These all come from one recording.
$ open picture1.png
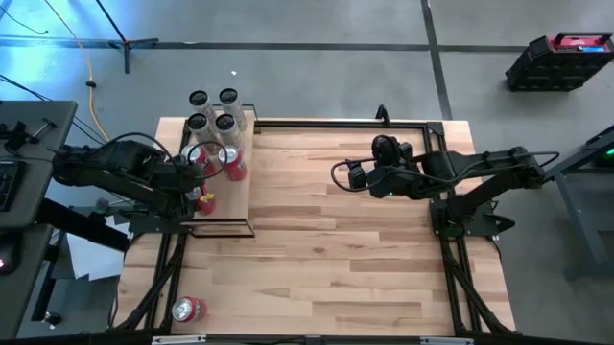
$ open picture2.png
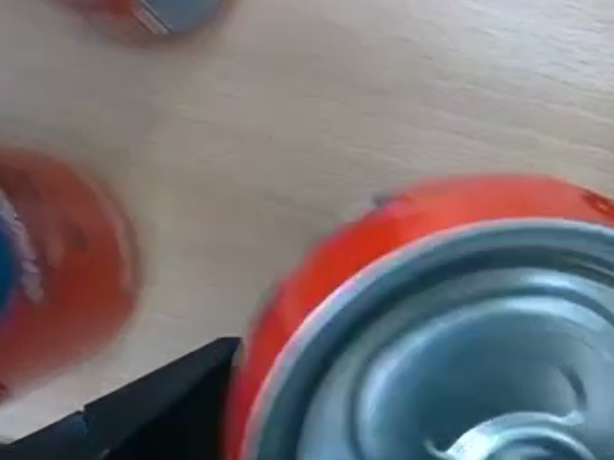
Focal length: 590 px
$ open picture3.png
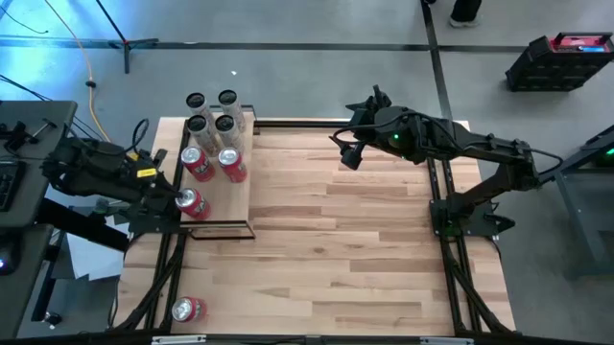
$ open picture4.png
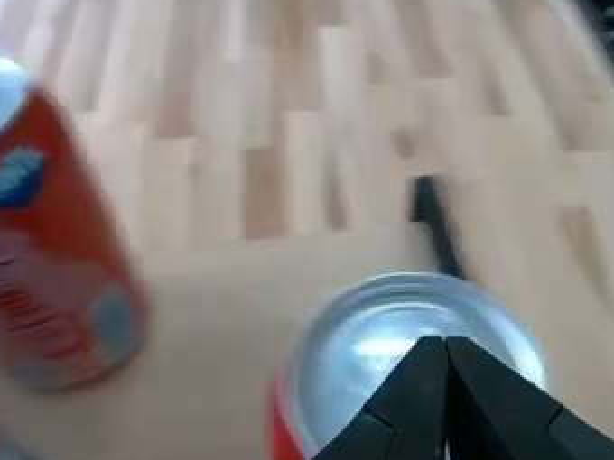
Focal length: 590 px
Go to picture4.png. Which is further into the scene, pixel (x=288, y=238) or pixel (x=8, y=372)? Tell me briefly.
I'd go with pixel (x=288, y=238).
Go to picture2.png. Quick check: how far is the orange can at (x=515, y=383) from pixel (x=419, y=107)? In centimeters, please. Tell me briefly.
My estimate is 12.1 centimetres.
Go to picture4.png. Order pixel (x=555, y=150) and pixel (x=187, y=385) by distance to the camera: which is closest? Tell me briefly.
Pixel (x=187, y=385) sits closer.
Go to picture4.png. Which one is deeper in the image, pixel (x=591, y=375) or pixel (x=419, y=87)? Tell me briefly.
The farther one is pixel (x=419, y=87).
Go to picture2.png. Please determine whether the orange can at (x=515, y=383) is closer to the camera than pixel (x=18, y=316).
yes
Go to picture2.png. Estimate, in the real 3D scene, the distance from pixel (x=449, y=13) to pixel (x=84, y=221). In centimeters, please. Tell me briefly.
Straight line: 11.5 centimetres.
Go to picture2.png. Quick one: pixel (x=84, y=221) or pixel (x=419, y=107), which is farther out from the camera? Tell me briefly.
That would be pixel (x=419, y=107).
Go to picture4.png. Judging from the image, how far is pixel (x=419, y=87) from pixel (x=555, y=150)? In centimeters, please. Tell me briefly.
I'd say 15.5 centimetres.
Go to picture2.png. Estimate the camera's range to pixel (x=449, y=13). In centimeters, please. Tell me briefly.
Approximately 17.2 centimetres.
